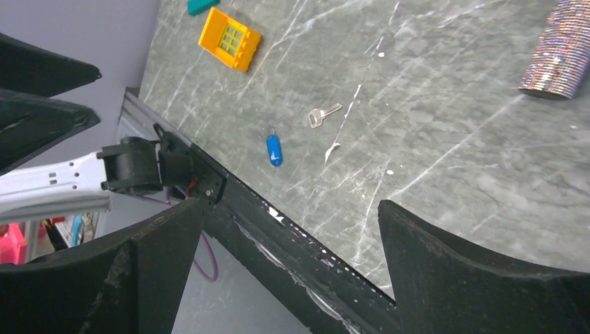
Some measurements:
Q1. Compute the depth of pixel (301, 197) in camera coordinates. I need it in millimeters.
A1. Approx. 436 mm

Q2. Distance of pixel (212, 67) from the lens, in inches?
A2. Approx. 21.3 in

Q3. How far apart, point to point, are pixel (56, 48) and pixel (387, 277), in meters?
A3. Approx. 0.710 m

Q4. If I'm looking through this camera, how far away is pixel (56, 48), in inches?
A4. Approx. 22.6 in

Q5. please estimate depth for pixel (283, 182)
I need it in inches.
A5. Approx. 17.9 in

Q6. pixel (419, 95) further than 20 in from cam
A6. No

